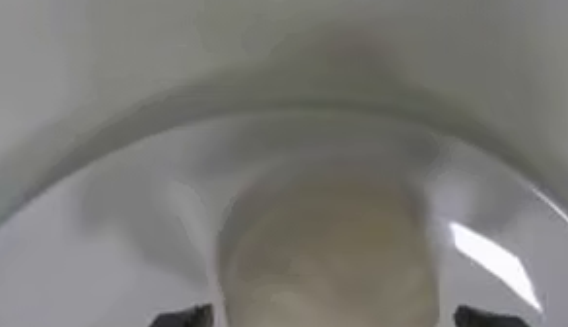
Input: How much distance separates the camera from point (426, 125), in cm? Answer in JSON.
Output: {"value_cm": 26.2}
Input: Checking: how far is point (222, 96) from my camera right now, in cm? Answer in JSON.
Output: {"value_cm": 24.9}
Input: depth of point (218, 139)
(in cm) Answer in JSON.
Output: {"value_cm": 21.9}
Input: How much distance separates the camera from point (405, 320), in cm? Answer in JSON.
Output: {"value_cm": 24.5}
